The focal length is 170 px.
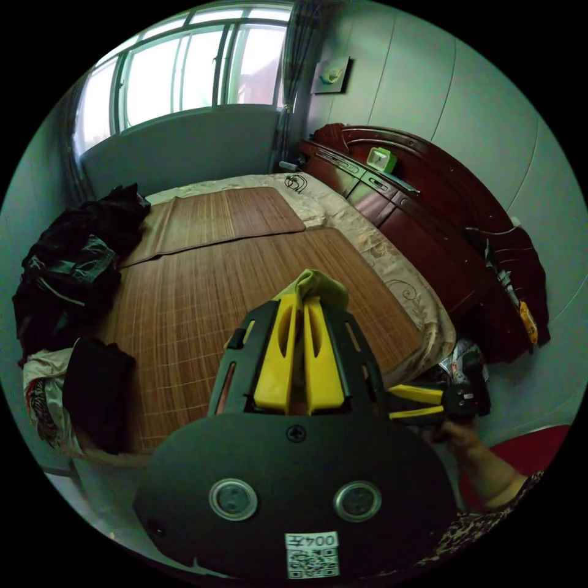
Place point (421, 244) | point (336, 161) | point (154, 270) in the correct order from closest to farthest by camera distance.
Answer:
point (154, 270) → point (421, 244) → point (336, 161)

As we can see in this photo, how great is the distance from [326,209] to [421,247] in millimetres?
789

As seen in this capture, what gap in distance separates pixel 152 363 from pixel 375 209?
159.7 cm

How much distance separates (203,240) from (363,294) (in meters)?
0.946

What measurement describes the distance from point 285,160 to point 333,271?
91.83 inches

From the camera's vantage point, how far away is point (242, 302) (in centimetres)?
70.3

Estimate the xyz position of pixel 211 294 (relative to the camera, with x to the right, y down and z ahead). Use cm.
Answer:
(-37.5, -2.2, 70.2)

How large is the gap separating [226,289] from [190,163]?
2.361 meters

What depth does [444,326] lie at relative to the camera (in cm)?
74.4

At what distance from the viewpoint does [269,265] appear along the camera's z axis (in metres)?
0.850

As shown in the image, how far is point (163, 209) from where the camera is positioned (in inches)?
41.31

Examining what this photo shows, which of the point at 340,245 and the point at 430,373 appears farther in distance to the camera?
the point at 340,245

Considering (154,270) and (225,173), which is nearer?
(154,270)

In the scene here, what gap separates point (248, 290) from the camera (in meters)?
0.744

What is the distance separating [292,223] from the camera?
1.119 m

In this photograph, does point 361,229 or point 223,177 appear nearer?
point 361,229

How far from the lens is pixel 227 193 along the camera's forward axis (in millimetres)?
1300

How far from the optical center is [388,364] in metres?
0.628

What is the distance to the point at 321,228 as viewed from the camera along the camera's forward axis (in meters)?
1.146

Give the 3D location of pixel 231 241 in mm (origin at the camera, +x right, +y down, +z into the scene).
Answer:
(-377, -331, 912)

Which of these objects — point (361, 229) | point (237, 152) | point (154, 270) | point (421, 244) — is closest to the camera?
point (154, 270)

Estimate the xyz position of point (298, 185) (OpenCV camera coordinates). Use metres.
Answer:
(0.017, -1.154, 1.531)

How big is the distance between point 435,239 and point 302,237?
84.4 cm
